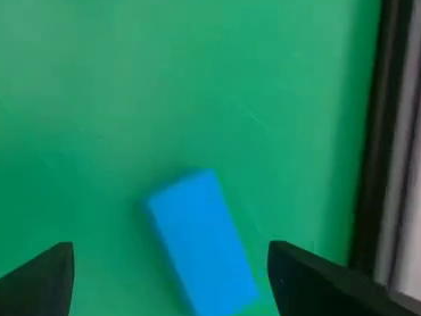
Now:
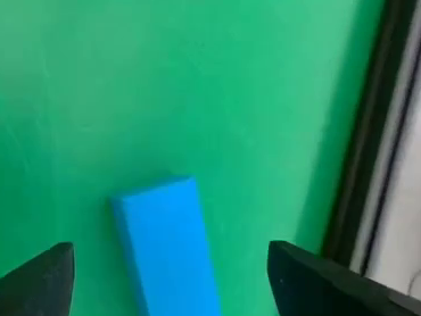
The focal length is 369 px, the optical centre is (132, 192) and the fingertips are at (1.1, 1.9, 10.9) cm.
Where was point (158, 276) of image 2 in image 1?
[190, 263]
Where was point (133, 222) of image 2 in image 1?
[161, 219]
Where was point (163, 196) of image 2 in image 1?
[187, 194]
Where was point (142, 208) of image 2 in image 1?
[169, 206]
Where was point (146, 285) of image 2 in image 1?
[180, 272]
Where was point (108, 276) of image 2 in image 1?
[146, 266]
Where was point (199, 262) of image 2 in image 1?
[227, 247]
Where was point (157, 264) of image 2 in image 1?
[187, 252]
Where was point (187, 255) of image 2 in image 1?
[214, 242]
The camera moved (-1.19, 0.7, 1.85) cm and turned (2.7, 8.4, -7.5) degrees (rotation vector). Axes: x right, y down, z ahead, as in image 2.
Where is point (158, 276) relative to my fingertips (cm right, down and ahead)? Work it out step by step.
Match in image 1: (190, 263)
Lens distortion: small
With the camera's turn undone = (190, 263) rotated by (-2.7, -8.4, 7.5) degrees = (125, 284)
Parallax in x = 125 − 158 = -33 px
Pixels from centre = 125 − 132 = -7 px
Depth = (focal length × move right − pixels from centre × move ahead) / parallax = (369 × (-1.19) − (-7) × 1.85) / (-33) = (-439.11 − (-12.95)) / (-33) = -426.16 / (-33) = 12.9 cm
Right of the camera = (x − centre x) × depth / focal length = (158 − 132) × 12.9 / 369 = 0.9 cm
Down from the camera = (y − centre y) × depth / focal length = (276 − 192) × 12.9 / 369 = 2.9 cm
From the fingertips = (right, down, depth) − fingertips = (0.9, 2.9, 12.9) − (1.1, 1.9, 10.9) = (-0.2, 1.0, 2.0) cm
If I closed now, would that point be between the fingertips? maybe
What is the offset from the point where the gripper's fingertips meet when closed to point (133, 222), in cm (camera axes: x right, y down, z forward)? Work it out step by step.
Match in image 1: (161, 219)
Lens distortion: small
With the camera's turn undone = (161, 219) rotated by (-2.7, -8.4, 7.5) degrees = (102, 237)
Parallax in x = 102 − 133 = -31 px
Pixels from centre = 102 − 132 = -30 px
Depth = (focal length × move right − pixels from centre × move ahead) / parallax = (369 × (-1.19) − (-30) × 1.85) / (-31) = (-439.11 − (-55.5)) / (-31) = -383.61 / (-31) = 12.4 cm
Right of the camera = (x − centre x) × depth / focal length = (133 − 132) × 12.4 / 369 = 0.0 cm
Down from the camera = (y − centre y) × depth / focal length = (222 − 192) × 12.4 / 369 = 1.0 cm
From the fingertips = (right, down, depth) − fingertips = (0.0, 1.0, 12.4) − (1.1, 1.9, 10.9) = (-1.1, -0.9, 1.5) cm
If I closed now, would that point be between the fingertips? no
